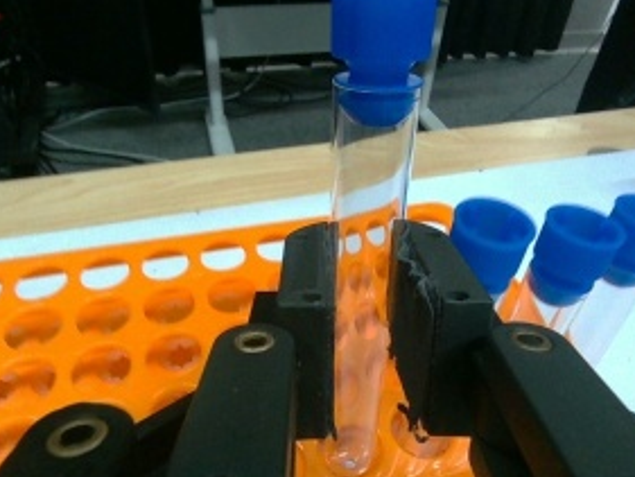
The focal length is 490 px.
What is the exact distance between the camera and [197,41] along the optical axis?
1915 millimetres

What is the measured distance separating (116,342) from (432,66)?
170.7 centimetres

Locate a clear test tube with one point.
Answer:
[369,236]

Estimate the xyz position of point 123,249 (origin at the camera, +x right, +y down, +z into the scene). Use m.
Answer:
(-0.078, 0.005, 0.196)

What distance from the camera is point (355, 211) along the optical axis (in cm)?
7.4

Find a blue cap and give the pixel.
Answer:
(385, 28)

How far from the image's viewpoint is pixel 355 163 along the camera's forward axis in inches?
2.75

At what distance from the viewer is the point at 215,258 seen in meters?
0.208

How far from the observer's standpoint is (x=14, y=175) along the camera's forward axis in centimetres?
131.2

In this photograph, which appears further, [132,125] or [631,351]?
[132,125]

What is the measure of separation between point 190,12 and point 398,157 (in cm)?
200.8

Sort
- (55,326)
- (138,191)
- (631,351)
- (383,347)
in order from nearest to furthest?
(383,347) < (55,326) < (631,351) < (138,191)

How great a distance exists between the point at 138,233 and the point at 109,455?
239 millimetres

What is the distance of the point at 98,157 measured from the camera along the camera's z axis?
5.023 ft

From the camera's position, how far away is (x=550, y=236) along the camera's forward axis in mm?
106

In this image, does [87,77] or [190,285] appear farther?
[87,77]

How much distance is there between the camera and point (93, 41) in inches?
58.59

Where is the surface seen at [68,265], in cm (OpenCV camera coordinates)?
(-9.6, 1.1, 18.8)

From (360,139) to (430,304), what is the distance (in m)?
0.028
